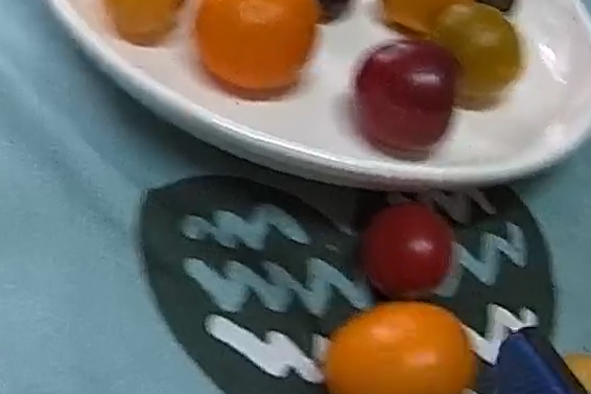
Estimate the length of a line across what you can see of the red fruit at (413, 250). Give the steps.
Physical size ≈ 2.8 cm
Edges: (360, 250), (452, 250)
Size in pixels = 452 − 360 = 92 px
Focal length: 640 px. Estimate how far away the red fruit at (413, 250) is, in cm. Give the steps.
Depth = focal length × physical size / size in pixels = 640 × 2.8 / 92 = 19.5 cm
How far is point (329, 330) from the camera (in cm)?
18.4
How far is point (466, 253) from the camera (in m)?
0.212
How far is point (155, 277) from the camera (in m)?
0.181
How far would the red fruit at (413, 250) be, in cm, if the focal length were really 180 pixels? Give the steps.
Depth = focal length × physical size / size in pixels = 180 × 2.8 / 92 = 5.5 cm
